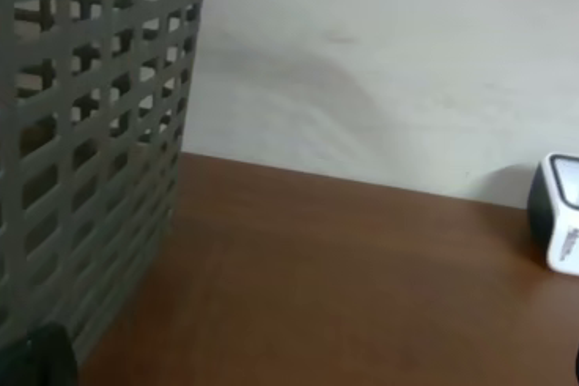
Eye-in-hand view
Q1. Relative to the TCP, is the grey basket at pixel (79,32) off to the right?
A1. No.

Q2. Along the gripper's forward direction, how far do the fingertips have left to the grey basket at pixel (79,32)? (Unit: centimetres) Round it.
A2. 14 cm ahead.

